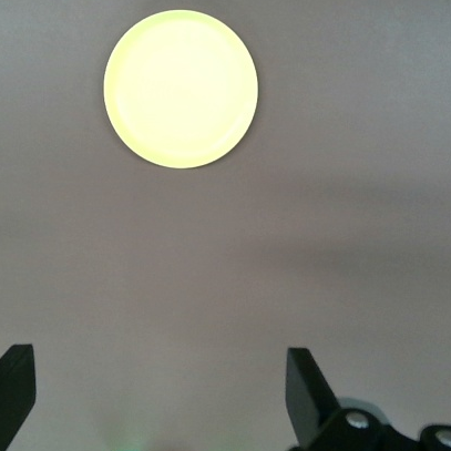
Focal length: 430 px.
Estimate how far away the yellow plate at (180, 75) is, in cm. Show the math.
Real size ≈ 18.5 cm
Edges: (181, 10), (181, 167)
Size in pixels = 167 − 10 = 157 px
Depth = focal length × real size / size in pixels = 430 × 18.5 / 157 = 50.7 cm
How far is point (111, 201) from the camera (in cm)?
56.8
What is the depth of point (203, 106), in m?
0.529
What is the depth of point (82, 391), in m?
0.651
